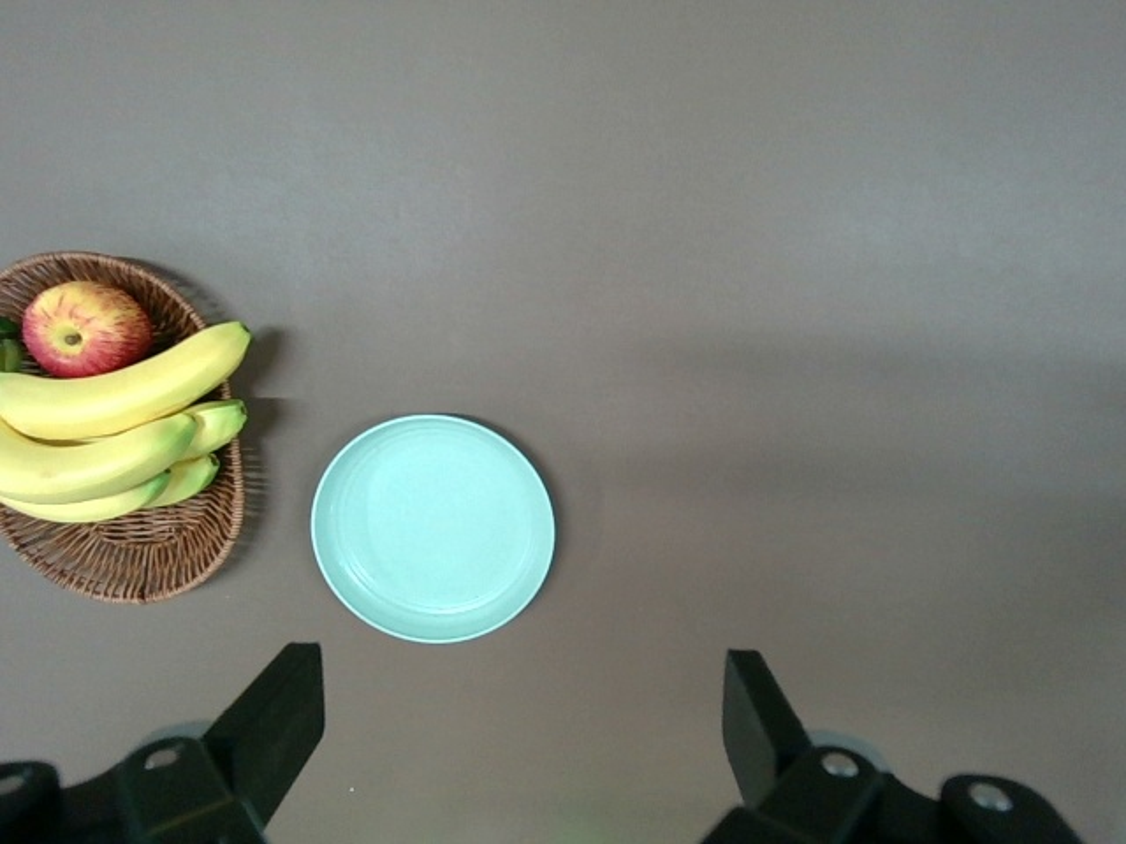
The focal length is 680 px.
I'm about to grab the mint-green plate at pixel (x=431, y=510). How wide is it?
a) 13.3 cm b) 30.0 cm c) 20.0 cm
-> c
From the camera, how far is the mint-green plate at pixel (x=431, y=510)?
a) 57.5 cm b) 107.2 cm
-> a
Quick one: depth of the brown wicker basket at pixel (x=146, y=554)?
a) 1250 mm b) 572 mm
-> b
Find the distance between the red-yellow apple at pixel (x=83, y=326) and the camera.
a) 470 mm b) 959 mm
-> a
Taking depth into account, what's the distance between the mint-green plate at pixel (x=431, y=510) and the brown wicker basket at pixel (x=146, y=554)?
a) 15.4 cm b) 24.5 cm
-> b
